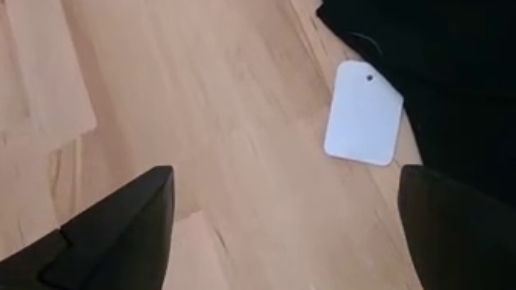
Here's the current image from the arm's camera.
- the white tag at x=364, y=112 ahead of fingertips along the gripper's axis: 0.146 m
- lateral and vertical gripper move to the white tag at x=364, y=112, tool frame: 0.050 m right / 0.041 m down
